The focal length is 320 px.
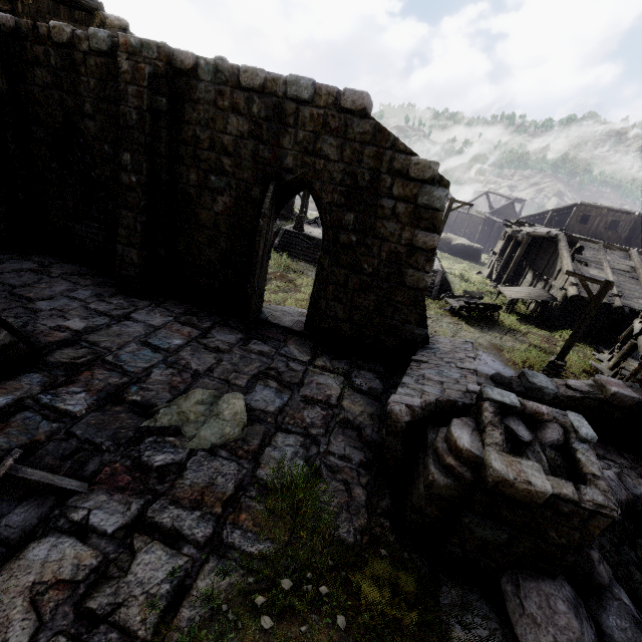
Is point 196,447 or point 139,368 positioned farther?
point 139,368

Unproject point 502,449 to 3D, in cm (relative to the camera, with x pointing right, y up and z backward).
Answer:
(222, -158, -394)

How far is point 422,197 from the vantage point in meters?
7.19

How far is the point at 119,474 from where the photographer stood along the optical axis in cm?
446

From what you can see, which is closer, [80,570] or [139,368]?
[80,570]

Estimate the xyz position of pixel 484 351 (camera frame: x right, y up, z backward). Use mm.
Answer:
(7946, -1491, -15648)

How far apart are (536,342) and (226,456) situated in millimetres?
18886

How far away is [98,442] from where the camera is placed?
4.81 metres

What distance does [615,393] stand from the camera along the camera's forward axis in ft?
24.9

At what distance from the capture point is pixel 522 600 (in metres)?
3.85

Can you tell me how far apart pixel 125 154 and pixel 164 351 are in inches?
201

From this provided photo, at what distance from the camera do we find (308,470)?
518 centimetres

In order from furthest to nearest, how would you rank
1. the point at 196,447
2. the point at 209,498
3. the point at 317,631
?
the point at 196,447, the point at 209,498, the point at 317,631

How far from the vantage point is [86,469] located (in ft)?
14.5

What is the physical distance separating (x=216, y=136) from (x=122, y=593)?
8.66m

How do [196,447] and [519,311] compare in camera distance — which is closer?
[196,447]

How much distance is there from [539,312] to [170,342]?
2410 cm

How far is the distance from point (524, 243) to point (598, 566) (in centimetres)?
2555

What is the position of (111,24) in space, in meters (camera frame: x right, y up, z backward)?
(-8.00, 11.33, -12.27)

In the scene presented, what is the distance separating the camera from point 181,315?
8.70 m

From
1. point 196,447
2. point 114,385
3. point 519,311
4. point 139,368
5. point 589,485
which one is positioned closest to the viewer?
point 589,485

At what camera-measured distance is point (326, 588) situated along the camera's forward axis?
11.9 ft

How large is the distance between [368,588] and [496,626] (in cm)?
167
